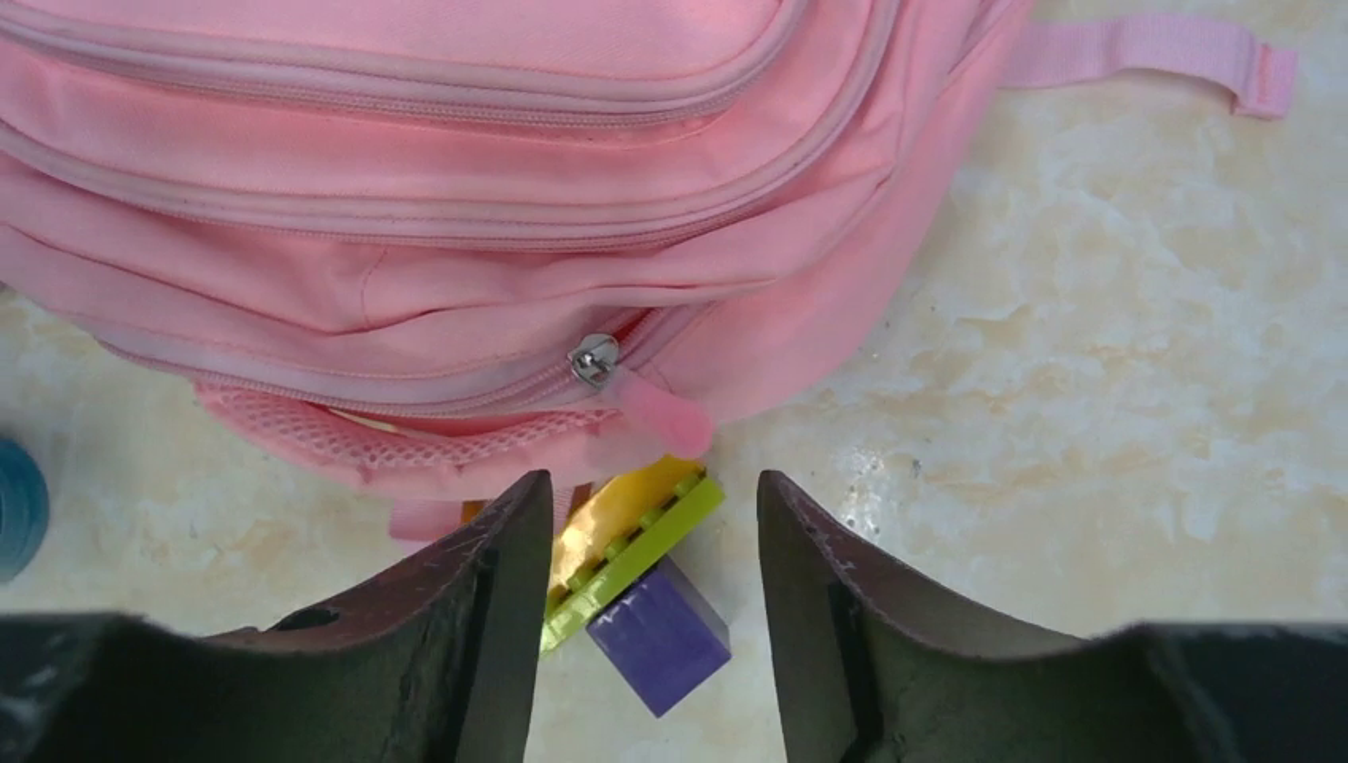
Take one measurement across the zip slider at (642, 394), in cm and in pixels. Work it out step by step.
Actual size ≈ 4.1 cm
Edge pixels: (581, 344), (707, 448)
Size in the image = √((707 - 581)² + (448 - 344)²) = 163 px
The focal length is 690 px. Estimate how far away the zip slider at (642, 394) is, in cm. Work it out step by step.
Depth = focal length × actual size / size in the image = 690 × 4.1 / 163 = 17.4 cm
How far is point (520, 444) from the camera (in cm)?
18.4
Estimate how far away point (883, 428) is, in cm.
25.5
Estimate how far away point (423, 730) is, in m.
0.067
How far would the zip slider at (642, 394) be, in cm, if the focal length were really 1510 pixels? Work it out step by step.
Depth = focal length × actual size / size in the image = 1510 × 4.1 / 163 = 38.0 cm
